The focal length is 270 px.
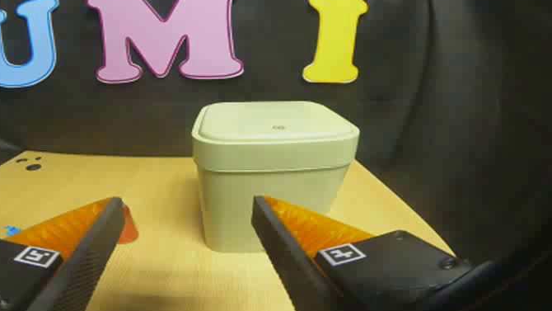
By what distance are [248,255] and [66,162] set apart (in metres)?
0.713

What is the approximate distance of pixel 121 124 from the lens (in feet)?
2.137

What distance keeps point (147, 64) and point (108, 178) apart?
0.397 metres

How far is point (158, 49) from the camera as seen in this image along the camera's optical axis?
1.685 ft

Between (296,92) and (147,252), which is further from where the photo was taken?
(296,92)

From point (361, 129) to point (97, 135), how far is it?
879mm

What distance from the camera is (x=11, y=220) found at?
1.165 ft

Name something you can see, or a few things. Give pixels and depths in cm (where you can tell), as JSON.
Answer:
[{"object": "can", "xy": [128, 227]}, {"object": "bin", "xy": [272, 190], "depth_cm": 34.3}]

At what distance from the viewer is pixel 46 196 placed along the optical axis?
1.589ft

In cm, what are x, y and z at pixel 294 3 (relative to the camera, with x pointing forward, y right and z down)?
(53.7, 7.5, -40.3)

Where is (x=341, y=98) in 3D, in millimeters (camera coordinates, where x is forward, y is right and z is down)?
(766, 208, -182)

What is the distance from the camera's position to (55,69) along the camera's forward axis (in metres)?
0.452

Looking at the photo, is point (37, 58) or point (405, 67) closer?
point (37, 58)

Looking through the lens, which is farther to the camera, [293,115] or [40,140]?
[40,140]

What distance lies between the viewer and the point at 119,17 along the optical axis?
0.430 meters

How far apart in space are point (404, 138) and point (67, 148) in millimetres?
1270

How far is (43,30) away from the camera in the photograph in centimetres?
36.4

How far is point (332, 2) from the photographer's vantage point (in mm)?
554
